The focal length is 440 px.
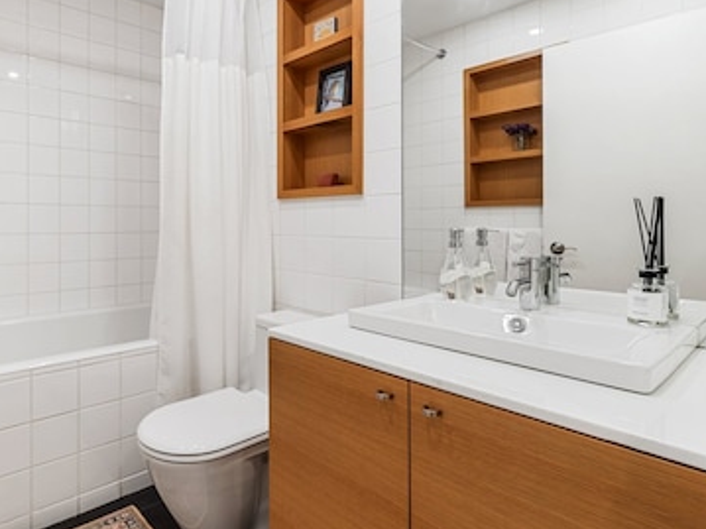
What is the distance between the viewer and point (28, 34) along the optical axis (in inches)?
74.9

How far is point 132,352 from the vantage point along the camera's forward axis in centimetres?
168

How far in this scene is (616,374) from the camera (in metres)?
0.90

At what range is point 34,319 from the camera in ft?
6.81

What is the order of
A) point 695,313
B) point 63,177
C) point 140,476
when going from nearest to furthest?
1. point 695,313
2. point 140,476
3. point 63,177

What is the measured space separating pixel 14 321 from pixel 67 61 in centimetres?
146

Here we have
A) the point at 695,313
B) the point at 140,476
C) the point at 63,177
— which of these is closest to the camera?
the point at 695,313

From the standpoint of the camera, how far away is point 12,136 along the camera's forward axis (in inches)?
75.7

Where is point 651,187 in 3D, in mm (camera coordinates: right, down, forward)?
(676, -194, 1191)

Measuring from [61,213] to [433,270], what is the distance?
200 centimetres

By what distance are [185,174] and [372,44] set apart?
894mm

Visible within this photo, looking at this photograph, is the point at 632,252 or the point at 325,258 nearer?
the point at 632,252

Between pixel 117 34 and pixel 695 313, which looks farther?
pixel 117 34

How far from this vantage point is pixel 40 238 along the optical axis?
2077 mm

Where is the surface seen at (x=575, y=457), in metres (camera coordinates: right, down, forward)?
(0.31, 0.28, 0.77)

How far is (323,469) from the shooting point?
1.10 meters

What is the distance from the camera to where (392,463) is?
0.98 metres

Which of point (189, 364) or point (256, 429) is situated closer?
point (256, 429)

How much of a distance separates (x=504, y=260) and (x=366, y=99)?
0.75 meters

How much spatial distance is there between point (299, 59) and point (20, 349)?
2.04 metres

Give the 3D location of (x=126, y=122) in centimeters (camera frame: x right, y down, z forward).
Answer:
(-140, -87, 237)

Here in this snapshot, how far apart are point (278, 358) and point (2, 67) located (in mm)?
2148

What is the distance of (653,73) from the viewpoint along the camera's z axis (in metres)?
1.16
